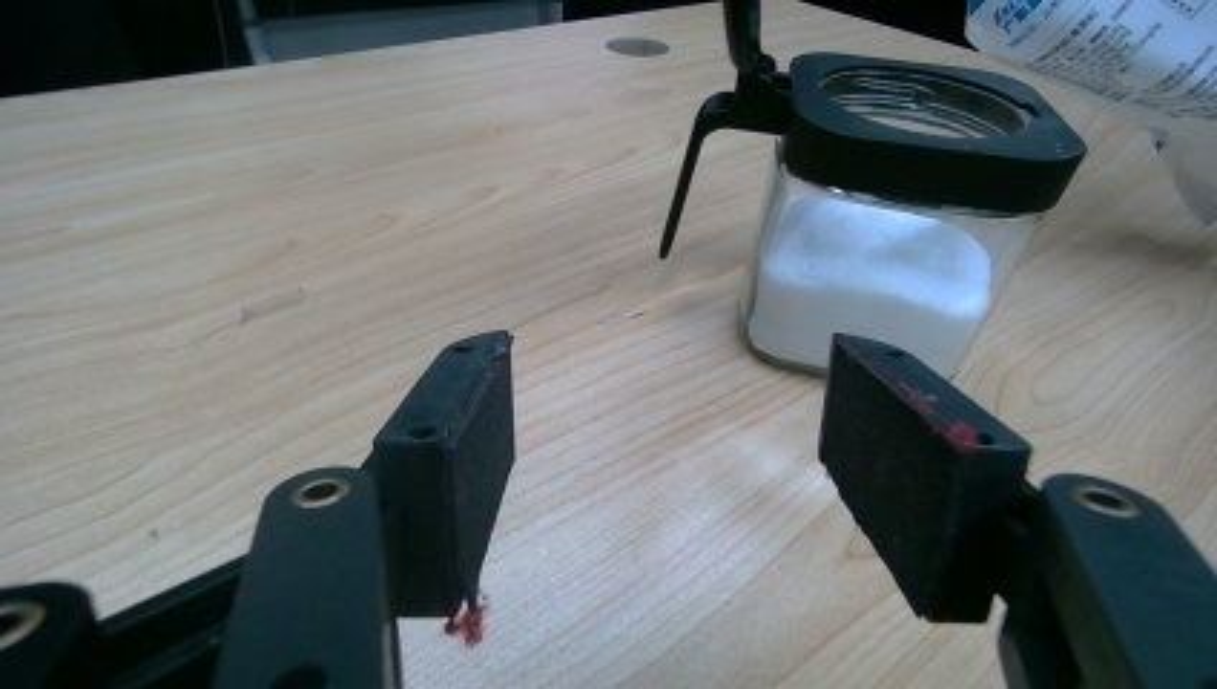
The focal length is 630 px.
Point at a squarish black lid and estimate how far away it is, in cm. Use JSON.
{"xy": [977, 150], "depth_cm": 14.9}
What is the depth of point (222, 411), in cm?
18.4
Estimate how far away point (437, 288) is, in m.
0.23
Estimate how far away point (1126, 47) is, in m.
0.23
